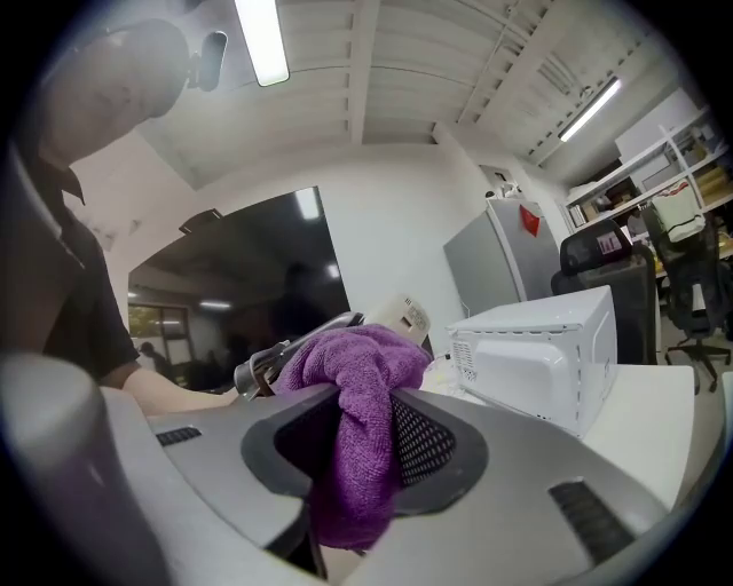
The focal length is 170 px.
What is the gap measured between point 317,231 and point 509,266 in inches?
35.04

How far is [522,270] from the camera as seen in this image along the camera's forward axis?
658mm

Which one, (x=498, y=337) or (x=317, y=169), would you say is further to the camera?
(x=317, y=169)

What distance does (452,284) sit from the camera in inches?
47.42

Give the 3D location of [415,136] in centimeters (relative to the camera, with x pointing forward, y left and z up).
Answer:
(149.2, -52.7, 175.9)

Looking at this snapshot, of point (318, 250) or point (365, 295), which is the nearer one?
point (318, 250)

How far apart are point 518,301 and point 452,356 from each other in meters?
0.48

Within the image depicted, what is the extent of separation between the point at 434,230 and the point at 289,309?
1198 mm

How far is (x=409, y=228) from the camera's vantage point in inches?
49.05

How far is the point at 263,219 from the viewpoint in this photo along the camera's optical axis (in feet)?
1.94

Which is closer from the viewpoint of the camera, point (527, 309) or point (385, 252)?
point (527, 309)

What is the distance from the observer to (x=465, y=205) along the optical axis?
1346mm

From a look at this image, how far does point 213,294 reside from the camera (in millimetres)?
529

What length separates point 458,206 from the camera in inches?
52.55

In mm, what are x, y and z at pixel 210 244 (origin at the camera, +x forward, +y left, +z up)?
(558, 655, 210)

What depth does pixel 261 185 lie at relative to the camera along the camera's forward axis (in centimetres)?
118.7

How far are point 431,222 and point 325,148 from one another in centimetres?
120.7
